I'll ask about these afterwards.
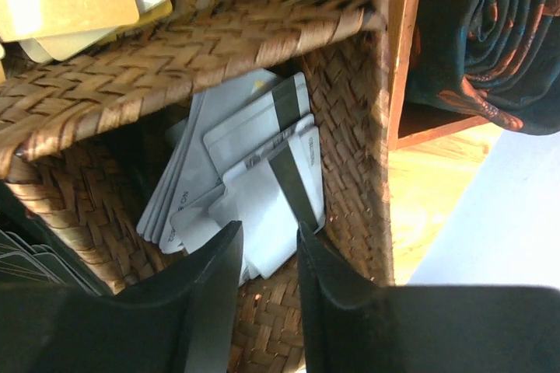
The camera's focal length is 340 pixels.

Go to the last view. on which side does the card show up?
left

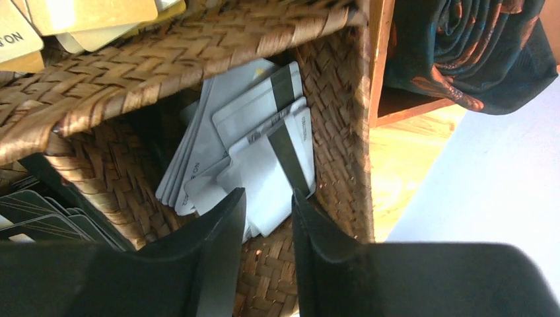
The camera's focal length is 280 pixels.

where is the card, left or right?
left

